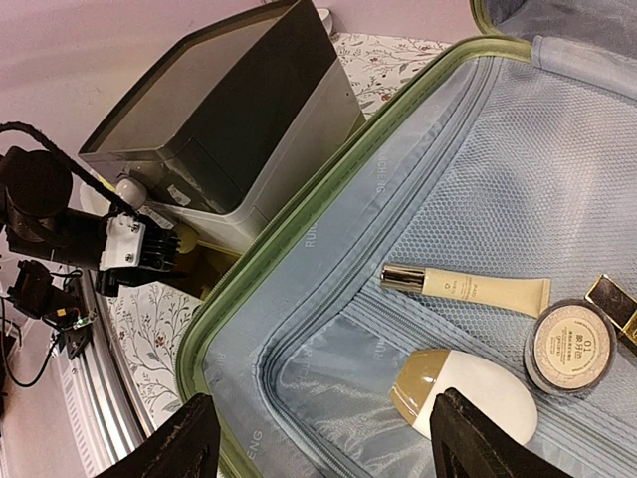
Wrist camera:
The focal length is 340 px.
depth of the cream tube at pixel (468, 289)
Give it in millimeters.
206 mm
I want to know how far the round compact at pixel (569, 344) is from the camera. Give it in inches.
6.4 in
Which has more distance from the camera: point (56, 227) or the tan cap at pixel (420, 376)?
Point (56, 227)
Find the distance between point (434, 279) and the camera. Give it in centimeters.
21.3 cm
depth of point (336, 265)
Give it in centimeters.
23.8 cm
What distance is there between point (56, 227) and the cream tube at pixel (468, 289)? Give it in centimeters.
32.3 cm
